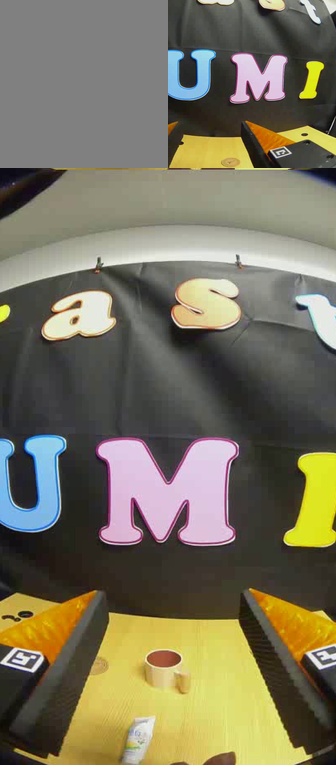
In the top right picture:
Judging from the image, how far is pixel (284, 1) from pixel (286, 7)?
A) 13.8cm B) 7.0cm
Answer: B
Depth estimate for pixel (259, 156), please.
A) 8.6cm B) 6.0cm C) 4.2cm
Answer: A
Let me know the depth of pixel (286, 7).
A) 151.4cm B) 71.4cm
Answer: B
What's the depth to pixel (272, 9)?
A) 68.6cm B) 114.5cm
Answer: A
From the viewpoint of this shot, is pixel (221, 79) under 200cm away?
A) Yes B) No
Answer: A
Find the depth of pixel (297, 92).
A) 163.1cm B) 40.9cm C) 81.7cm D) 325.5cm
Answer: C
